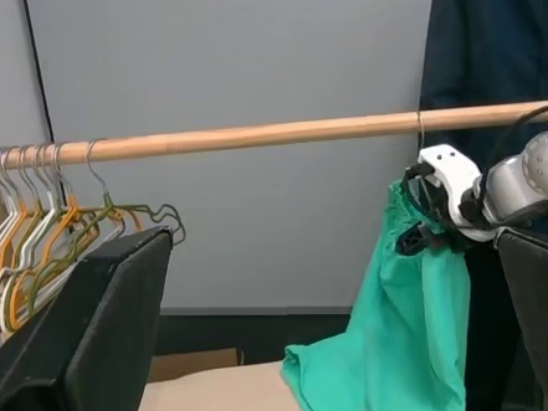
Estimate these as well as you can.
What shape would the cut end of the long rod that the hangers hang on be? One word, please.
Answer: Round
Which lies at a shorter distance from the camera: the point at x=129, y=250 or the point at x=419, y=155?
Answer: The point at x=129, y=250
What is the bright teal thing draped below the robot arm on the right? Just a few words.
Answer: A piece of cloth or clothing
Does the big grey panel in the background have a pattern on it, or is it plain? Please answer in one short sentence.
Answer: It is plain and smooth-looking, with no printed pattern.
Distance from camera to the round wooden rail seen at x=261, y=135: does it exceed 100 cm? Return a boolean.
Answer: False
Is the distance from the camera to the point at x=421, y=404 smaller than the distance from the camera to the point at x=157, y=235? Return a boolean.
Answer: False
